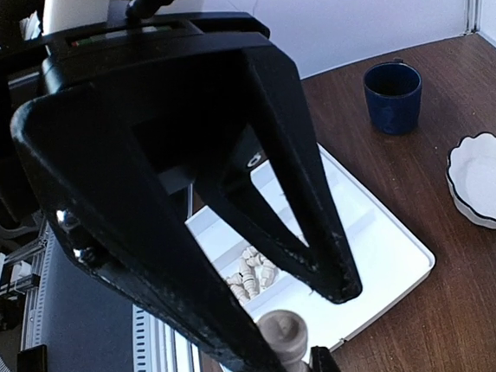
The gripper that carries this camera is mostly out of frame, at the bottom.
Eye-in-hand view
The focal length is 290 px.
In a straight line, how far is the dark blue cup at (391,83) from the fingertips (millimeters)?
Approx. 450 mm

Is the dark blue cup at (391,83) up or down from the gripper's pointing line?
Up

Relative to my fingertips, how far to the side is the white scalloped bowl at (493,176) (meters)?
0.296 m right

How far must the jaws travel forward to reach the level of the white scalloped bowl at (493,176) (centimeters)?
Approx. 26.4 cm

